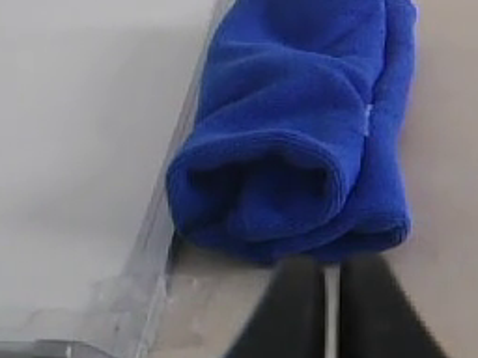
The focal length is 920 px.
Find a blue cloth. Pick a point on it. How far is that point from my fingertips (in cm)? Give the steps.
Where the fingertips would meet: at (338, 317), depth ≈ 12.0 cm
Blue cloth: at (284, 168), depth ≈ 32.9 cm
Ahead = object depth - fingertip depth = 32.9 - 12.0 = 20.9 cm
Right of the fingertips ≈ -2.0 cm
Down from the fingertips ≈ 0.2 cm
Total distance = √(ahead² + right² + down²) = √(20.9² + (-2.0)² + 0.2²) = 21.0 cm
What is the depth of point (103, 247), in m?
0.350
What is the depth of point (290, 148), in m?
0.325
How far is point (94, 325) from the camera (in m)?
0.320
